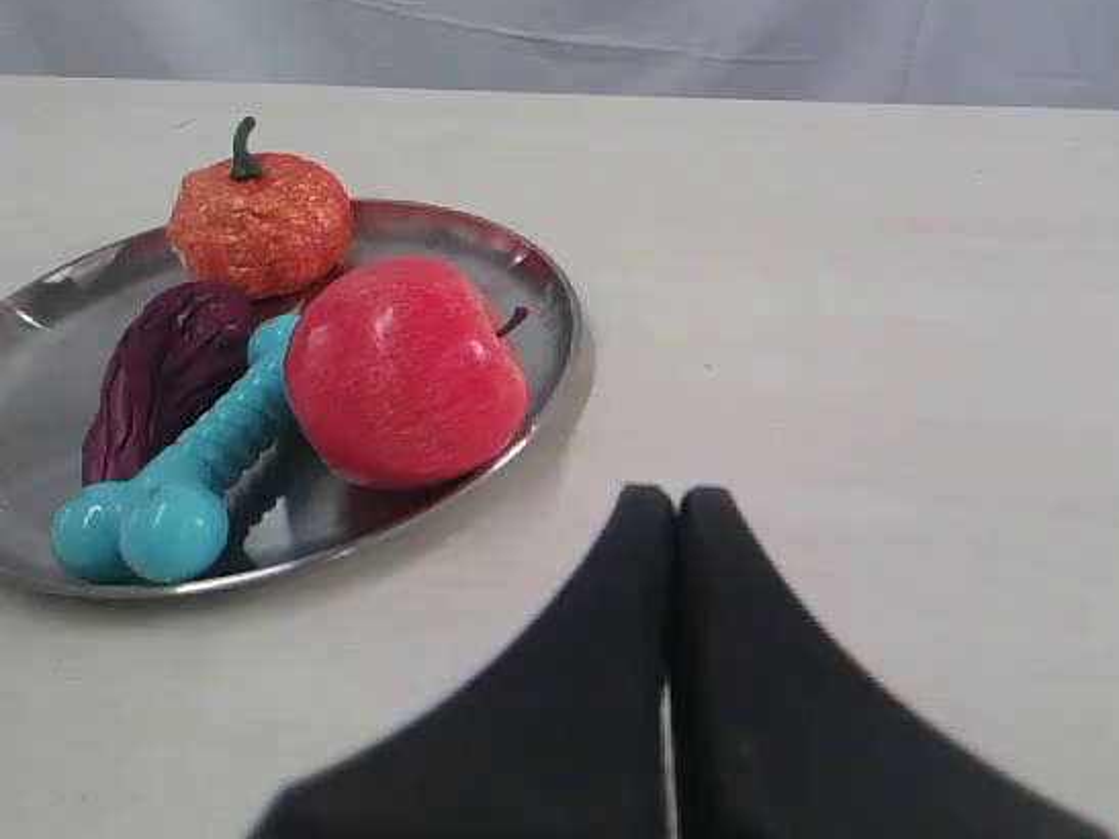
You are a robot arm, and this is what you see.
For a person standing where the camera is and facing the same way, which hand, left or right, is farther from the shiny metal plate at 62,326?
Right
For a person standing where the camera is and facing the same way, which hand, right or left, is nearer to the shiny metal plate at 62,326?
Left
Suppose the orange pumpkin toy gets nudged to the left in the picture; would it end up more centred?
No
